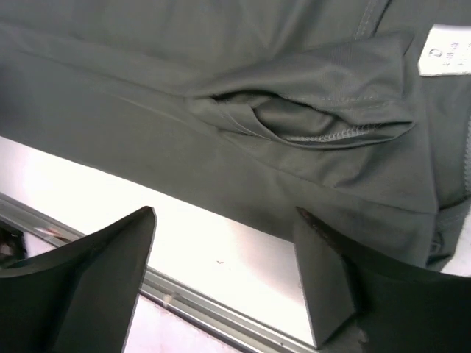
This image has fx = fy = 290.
| remaining end effector advance to the small white label | 7.4 centimeters |
| the grey fabric at pixel (251, 109) L/R of the gripper | right |
| depth reading for the grey fabric at pixel (251, 109) | 22.0 centimeters |
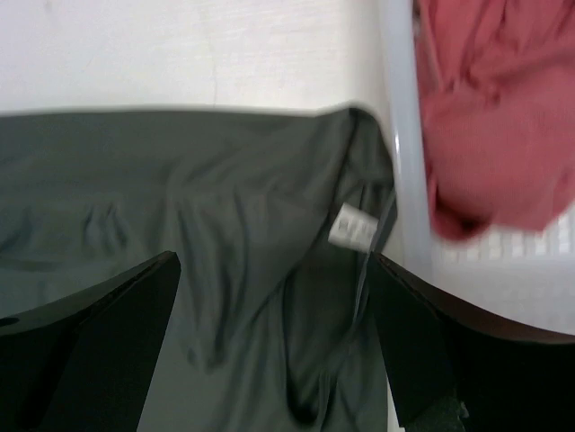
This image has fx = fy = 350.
| remaining end effector advance to the cloth at pixel (496, 58) | 12.2 centimeters |
| the cloth at pixel (496, 58) L/R of the gripper | right |
| depth reading for the grey fabric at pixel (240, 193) | 28.0 centimeters |
